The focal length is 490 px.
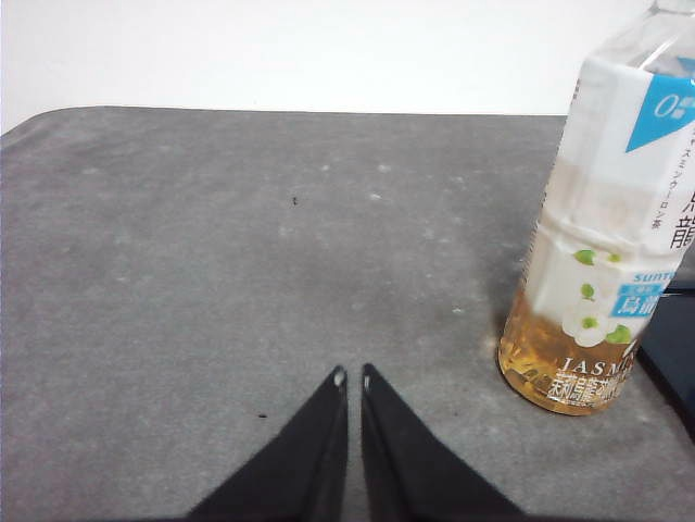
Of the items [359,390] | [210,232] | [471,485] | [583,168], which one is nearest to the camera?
[471,485]

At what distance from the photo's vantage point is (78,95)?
662 mm

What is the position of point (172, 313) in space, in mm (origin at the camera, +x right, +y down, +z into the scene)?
(-119, 34, 320)

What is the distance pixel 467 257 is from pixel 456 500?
333mm

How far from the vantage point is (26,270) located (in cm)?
35.3

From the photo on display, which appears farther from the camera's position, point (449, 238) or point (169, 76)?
point (169, 76)

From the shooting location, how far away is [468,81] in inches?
26.75

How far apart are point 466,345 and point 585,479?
98 mm

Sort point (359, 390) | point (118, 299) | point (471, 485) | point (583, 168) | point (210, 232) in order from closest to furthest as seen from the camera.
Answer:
1. point (471, 485)
2. point (583, 168)
3. point (359, 390)
4. point (118, 299)
5. point (210, 232)

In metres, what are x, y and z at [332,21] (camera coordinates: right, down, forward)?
(-0.030, -0.305, 0.628)

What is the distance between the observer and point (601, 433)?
25.4 centimetres

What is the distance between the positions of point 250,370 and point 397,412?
0.202 m

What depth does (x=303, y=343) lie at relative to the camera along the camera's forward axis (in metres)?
0.301

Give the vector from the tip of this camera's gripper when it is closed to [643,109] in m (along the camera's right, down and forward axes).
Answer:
(0.092, -0.079, 0.038)

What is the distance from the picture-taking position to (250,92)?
26.46 inches

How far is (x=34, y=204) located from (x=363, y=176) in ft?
0.993

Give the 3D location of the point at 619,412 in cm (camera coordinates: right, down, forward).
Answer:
(14.1, 8.1, 26.6)

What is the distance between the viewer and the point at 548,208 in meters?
0.209

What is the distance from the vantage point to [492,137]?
633 mm

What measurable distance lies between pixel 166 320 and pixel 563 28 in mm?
616

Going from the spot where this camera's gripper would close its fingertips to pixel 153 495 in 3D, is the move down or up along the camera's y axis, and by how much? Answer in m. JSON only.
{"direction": "down", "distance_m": 0.073}

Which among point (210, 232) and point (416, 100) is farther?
point (416, 100)

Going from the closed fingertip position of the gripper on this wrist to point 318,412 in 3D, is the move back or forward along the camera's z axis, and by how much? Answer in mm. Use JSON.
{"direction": "back", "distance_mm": 28}

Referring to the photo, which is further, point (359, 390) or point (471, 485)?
point (359, 390)

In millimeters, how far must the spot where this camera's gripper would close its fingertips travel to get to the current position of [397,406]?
27

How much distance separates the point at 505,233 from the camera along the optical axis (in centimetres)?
42.5

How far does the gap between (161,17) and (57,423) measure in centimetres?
54.1
